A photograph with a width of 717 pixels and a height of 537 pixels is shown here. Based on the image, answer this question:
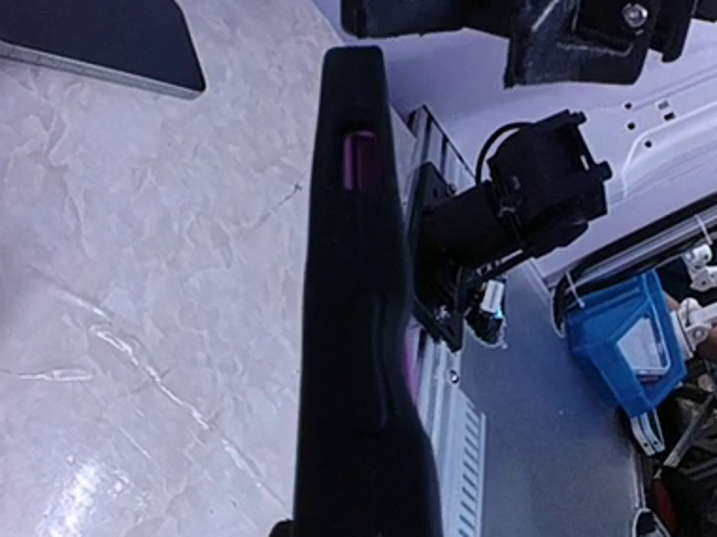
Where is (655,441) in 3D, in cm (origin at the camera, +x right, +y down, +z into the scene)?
(40.8, 24.4, 83.9)

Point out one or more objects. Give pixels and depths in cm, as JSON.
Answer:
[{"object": "case", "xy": [361, 161], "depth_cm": 9.2}]

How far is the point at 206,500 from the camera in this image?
247 millimetres

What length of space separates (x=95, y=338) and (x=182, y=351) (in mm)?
44

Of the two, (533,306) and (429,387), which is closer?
(429,387)

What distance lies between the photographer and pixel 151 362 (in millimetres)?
254

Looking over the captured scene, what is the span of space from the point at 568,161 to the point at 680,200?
1.135 ft

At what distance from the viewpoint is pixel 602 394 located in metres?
0.808

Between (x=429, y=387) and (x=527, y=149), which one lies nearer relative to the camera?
(x=429, y=387)

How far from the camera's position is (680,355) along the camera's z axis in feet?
2.689

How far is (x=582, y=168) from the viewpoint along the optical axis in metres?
0.453

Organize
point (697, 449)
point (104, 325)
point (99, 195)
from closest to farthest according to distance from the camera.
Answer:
1. point (104, 325)
2. point (99, 195)
3. point (697, 449)

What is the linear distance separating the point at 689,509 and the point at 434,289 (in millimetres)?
2784

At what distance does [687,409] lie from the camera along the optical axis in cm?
357.6

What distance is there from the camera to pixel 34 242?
227 mm

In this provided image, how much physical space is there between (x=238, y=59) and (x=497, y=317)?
32.6 centimetres

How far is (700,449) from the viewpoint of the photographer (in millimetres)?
3416

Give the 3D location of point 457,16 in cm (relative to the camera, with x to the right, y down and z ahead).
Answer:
(3.1, -7.9, 19.7)
